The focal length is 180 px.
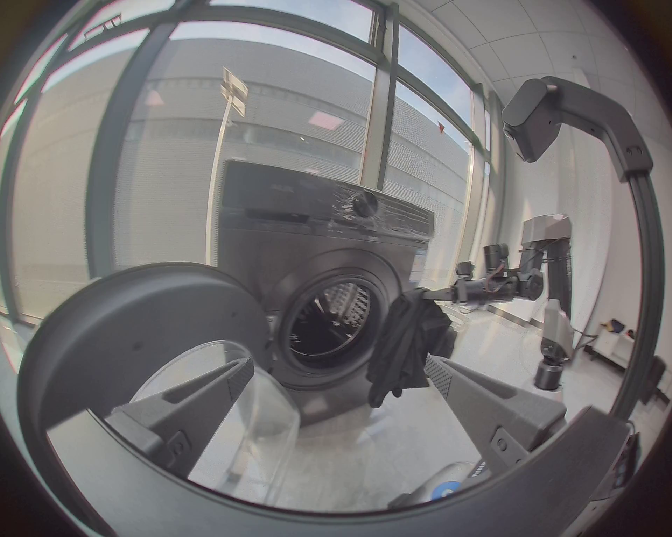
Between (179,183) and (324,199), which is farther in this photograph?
(179,183)

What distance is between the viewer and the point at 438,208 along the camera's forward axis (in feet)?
4.768

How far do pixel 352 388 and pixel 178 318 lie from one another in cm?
65.7

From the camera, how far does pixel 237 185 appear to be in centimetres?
27.0

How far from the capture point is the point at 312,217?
1.140 ft

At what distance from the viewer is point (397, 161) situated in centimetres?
108.0

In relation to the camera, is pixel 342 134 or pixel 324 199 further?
pixel 342 134

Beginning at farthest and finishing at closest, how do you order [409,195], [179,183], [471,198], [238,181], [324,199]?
1. [471,198]
2. [409,195]
3. [179,183]
4. [324,199]
5. [238,181]

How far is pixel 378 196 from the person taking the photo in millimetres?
415

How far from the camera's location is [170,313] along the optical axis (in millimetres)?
103

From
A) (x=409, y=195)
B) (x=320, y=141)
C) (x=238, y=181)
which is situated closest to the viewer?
(x=238, y=181)

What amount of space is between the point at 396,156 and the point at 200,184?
1.170m

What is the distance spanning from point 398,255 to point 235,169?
0.437 meters

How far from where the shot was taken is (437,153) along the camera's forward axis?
4.116 feet

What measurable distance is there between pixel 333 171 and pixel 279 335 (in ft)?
3.149

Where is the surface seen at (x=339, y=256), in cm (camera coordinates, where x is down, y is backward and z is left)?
(-2.7, -41.4, -1.1)

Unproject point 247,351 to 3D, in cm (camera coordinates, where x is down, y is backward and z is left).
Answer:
(12.3, -23.9, 12.9)

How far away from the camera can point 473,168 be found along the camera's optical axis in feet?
5.014

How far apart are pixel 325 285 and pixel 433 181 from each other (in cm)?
144.7

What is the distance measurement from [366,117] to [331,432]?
1.718 meters

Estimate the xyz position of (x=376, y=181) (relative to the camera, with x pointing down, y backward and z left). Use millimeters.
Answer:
(-512, -990, -243)

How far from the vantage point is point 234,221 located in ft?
0.947

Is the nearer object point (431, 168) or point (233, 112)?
point (233, 112)
